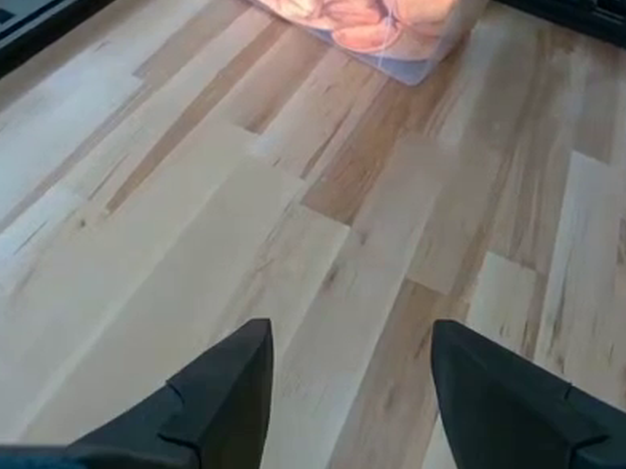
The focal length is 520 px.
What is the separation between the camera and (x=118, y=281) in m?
0.292

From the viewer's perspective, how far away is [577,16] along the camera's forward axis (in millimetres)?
547

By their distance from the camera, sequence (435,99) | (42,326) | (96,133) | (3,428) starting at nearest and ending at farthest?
(3,428)
(42,326)
(96,133)
(435,99)

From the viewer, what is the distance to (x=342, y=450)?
25.4 cm

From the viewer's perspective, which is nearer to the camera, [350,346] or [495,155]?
[350,346]

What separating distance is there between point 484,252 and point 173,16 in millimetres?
329

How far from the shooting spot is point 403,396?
0.276m

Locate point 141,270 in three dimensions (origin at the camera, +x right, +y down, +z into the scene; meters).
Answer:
(-0.100, 0.021, 0.299)

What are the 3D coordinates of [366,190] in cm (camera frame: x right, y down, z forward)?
(3.7, -3.1, 36.6)

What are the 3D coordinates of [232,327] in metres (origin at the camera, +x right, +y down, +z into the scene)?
(-0.045, 0.052, 0.286)

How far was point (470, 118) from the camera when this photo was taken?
43.5 cm

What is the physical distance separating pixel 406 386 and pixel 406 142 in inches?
7.83

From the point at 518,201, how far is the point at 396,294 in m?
0.135

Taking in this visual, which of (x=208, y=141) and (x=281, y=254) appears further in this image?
(x=208, y=141)

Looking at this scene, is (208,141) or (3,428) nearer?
(3,428)

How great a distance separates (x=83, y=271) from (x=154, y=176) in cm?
8.3

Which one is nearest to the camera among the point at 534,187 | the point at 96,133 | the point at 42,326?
the point at 42,326

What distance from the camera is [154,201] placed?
330mm

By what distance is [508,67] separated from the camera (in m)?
0.492

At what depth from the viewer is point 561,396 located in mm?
71

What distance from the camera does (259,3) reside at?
1.583 ft

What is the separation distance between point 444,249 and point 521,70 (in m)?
0.246

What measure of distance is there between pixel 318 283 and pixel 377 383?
69 millimetres
